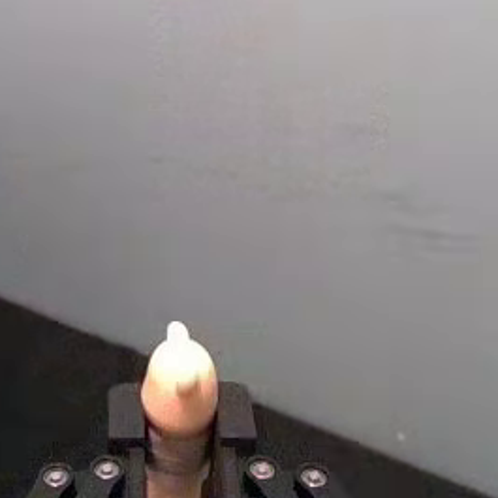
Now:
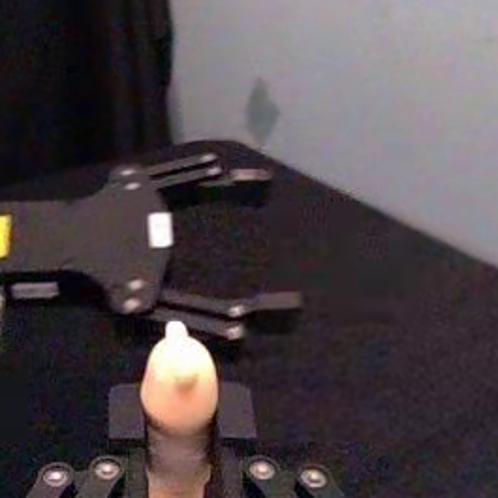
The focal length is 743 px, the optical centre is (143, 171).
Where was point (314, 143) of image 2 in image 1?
out of view
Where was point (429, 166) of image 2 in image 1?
[39, 265]
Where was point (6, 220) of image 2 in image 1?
out of view
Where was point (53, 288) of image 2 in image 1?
out of view
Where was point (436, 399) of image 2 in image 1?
[31, 448]
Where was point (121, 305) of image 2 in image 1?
out of view
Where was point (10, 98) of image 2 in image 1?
out of view
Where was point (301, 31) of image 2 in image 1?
out of view
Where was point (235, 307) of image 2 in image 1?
out of view
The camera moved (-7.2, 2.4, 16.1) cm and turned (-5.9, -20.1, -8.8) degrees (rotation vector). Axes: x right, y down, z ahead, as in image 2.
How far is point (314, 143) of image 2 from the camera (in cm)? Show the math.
Match in image 1: out of view, so can't triangulate
Depth ≈ 70.5 cm
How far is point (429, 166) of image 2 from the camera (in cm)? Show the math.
Match in image 1: (39, 265)
Lens distortion: small
With the camera's turn undone = (39, 265) rotated by (5.9, 20.1, 8.8) degrees = (294, 191)
Disparity in x = 294 − 429 = -135 px
Pixels from centre = 294 − 143 = 151 px
Depth = (focal length × move right − pixels from centre × move ahead) / disparity = (743 × (-7.2) − 151 × 16.1) / (-135) = (-5349.6 − 2431.1) / (-135) = -7780.7 / (-135) = 57.6 cm
